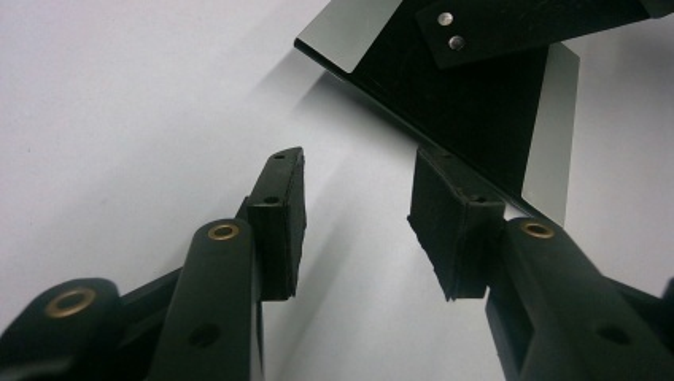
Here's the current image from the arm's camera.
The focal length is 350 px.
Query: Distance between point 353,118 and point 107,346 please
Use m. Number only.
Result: 0.145
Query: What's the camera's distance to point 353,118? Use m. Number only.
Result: 0.178
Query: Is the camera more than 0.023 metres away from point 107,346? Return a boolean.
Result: True
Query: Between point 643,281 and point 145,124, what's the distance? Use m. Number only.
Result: 0.251
